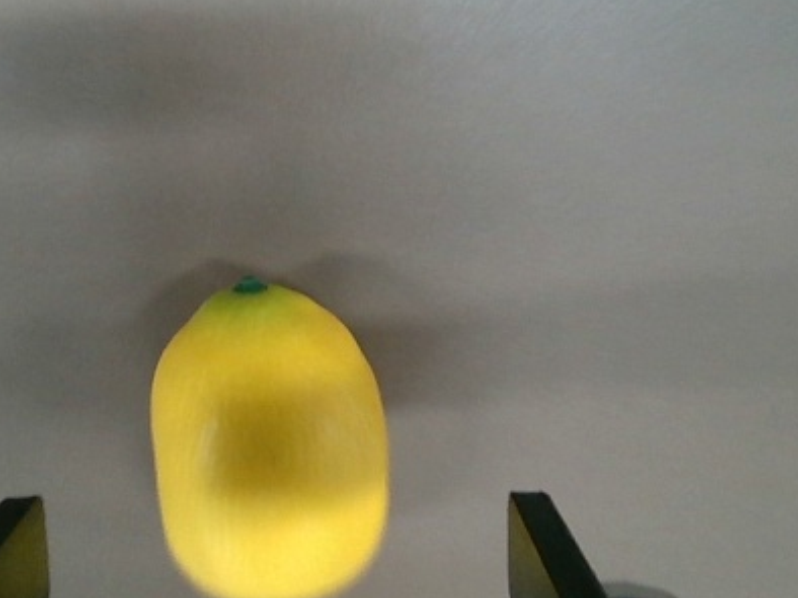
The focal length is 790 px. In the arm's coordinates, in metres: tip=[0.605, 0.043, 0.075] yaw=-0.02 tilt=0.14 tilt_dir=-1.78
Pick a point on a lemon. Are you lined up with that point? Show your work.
Lemon: pixel (268, 406)
Going straight down, the gripper lands at: (285, 451)
Gap right in the picture ≈ -0.004 m
Gap up in the picture ≈ 0.010 m
Picture right, in the arm's axes = (cos(yaw), sin(yaw)) = (cos(-0.02), sin(-0.02)) = (1.000, -0.020)
Picture up, in the arm's axes = (-sin(yaw), cos(yaw)) = (0.020, 1.000)
Move = gap right × picture right + gap up × picture up = -0.004 × (1.000, -0.020) + 0.010 × (0.020, 1.000) = (-0.004, 0.010) m
Goal = tip + move = (0.605, 0.043) + (-0.004, 0.010) = (0.601, 0.053) m
Distance to move = √((-0.004)² + 0.010²) = 0.011 m
Lined up (within 0.02 m)? 0.011 < 0.02, so yes
